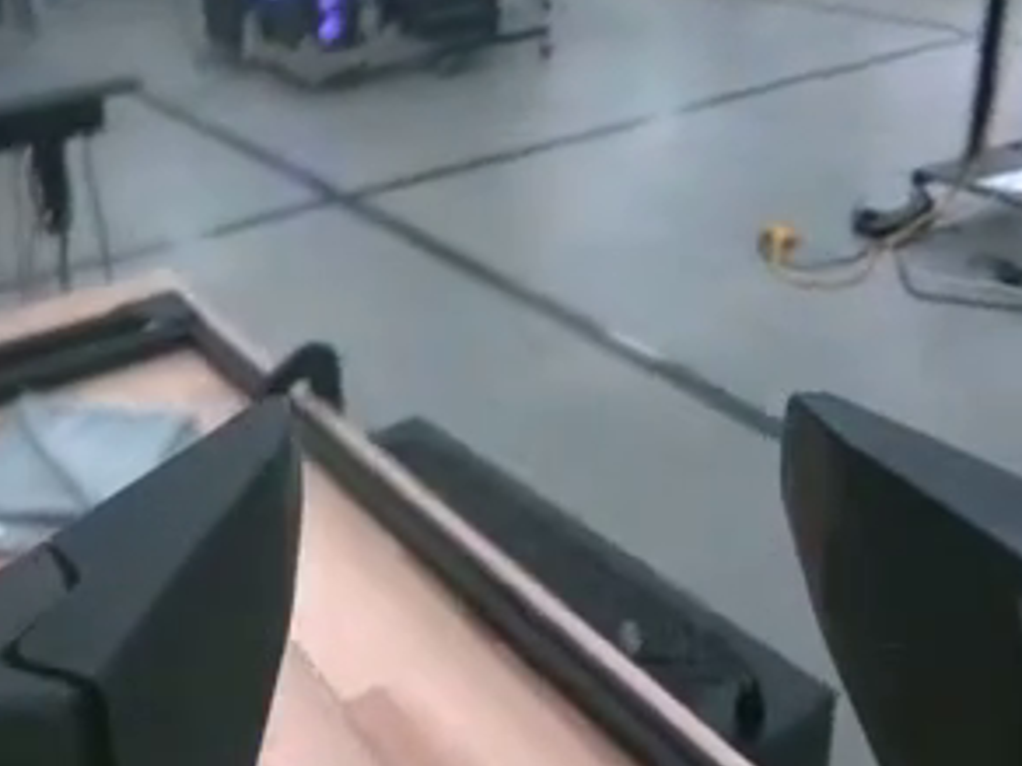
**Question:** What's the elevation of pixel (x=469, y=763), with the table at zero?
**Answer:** 0.0 centimeters.

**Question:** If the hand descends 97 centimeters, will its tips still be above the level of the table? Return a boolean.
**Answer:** False.

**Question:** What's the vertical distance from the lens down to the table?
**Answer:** 45.9 centimeters.

